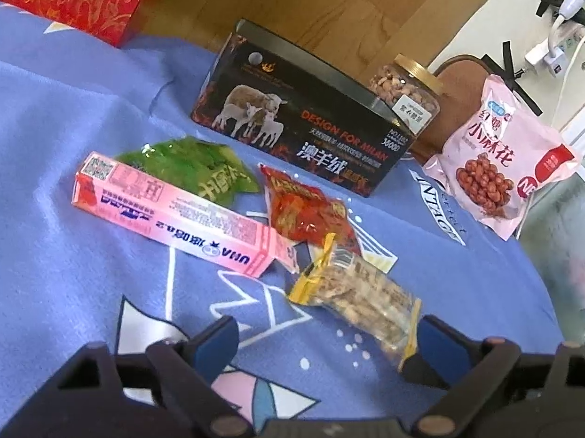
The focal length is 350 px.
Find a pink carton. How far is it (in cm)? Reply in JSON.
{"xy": [113, 191], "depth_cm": 14.5}
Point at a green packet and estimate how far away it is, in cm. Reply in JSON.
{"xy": [207, 170], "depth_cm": 21.4}
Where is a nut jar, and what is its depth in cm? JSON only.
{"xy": [403, 83], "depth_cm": 44.5}
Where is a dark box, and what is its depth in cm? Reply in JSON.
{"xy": [267, 94], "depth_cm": 26.5}
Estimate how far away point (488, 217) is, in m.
0.605
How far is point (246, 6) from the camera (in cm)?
38.7
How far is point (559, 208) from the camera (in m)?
0.685
